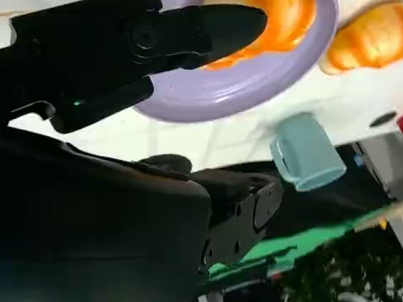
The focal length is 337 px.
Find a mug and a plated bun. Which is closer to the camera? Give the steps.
Mug: at (307, 151), depth: about 46.5 cm
Plated bun: at (273, 2), depth: about 22.6 cm
Depths: 22.6 < 46.5
Closer to the camera: plated bun
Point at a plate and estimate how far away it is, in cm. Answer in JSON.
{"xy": [226, 90], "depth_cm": 35.8}
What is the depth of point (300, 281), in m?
4.027
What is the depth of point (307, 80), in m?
0.413
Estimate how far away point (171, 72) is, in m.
0.312
